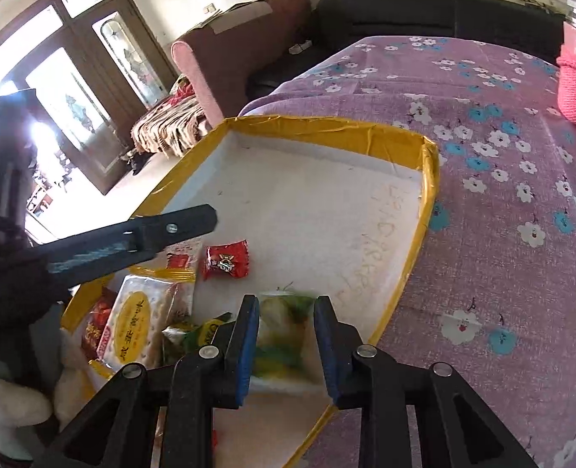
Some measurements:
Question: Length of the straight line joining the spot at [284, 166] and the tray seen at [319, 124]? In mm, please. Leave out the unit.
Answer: 53

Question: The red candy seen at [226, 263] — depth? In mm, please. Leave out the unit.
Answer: 184

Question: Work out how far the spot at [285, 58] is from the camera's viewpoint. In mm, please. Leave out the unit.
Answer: 1214

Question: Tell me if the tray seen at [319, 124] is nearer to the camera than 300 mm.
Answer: yes

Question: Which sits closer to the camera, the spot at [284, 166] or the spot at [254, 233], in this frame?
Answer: spot at [254, 233]

